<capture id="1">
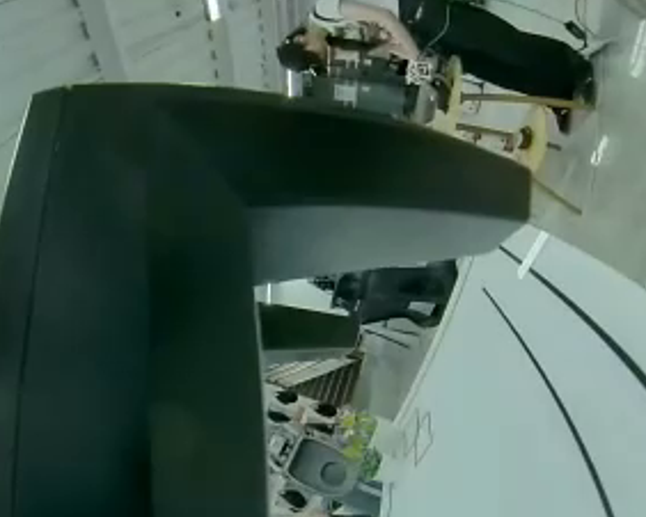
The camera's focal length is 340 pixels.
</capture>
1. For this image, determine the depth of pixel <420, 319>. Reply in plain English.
Roughly 8.0 ft.
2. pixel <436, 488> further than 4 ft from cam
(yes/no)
no
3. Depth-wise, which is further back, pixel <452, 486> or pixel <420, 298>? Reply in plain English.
Looks like pixel <420, 298>.
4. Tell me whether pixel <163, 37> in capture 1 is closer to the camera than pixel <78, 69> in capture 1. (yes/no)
no
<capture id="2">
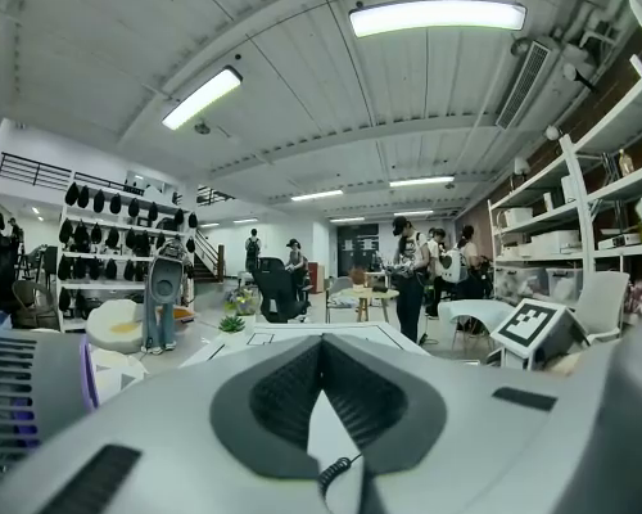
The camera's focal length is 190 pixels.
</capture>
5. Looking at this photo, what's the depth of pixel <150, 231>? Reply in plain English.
I'd estimate 7.2 ft.
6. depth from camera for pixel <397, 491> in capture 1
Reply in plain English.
It's about 2.1 ft away.
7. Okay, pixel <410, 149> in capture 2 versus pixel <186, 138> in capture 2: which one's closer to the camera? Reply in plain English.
Pixel <186, 138> in capture 2 is nearer.
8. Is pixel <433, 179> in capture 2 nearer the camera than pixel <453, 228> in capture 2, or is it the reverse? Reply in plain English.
It looks like pixel <433, 179> in capture 2 is nearer.
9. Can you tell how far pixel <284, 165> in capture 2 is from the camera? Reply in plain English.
Pixel <284, 165> in capture 2 sits about 11.4 ft away.
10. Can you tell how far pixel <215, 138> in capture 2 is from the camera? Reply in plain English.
Looks like 8.0 ft.
